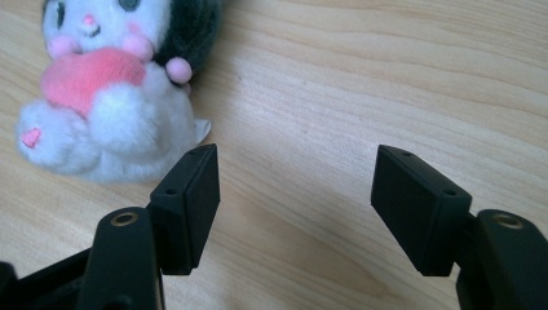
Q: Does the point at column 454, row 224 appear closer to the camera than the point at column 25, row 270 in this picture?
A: Yes
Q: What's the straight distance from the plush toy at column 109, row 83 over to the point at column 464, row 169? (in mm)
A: About 150 millimetres.
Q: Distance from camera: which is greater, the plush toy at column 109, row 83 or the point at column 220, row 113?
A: The point at column 220, row 113 is the more distant one.
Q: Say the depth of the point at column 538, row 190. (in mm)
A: It's roughly 128 millimetres from the lens.
